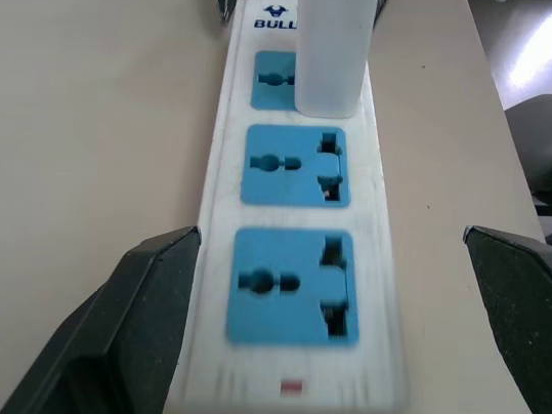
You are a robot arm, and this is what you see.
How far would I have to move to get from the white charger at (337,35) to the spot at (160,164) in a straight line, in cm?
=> 9.1 cm
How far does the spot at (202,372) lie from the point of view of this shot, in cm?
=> 9.5 cm
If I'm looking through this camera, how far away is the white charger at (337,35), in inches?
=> 4.4 in
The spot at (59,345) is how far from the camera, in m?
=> 0.061 m
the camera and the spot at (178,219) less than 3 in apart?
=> nope
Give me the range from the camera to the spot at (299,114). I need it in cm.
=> 14.1 cm
